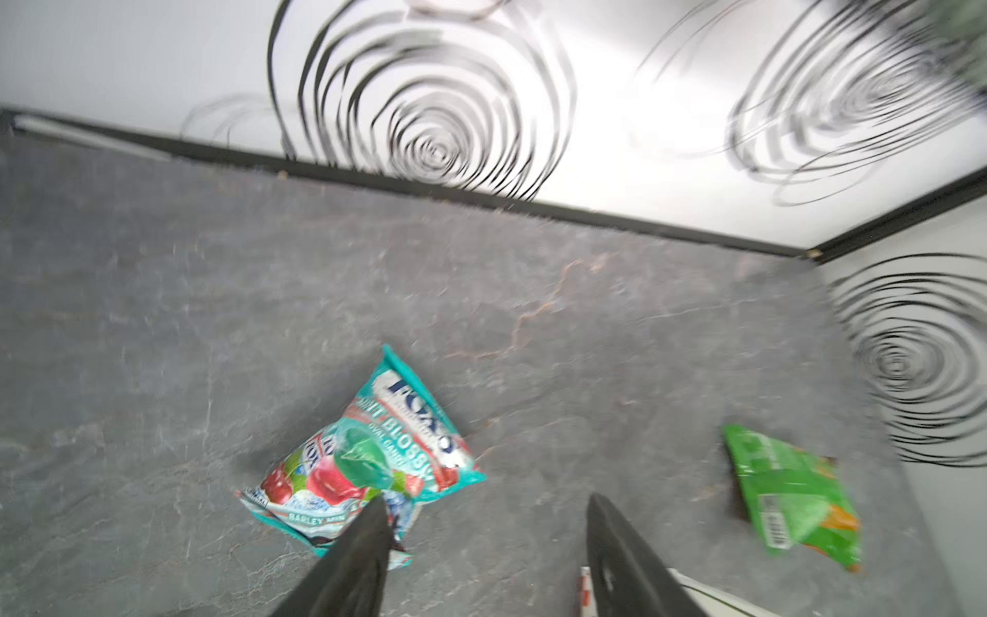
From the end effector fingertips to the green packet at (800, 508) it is 44 cm.
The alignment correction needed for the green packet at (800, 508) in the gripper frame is 33 cm right and 25 cm down.
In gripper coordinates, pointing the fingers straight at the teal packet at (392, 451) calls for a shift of 7 cm left and 10 cm down.
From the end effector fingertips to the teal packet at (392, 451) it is 17 cm.
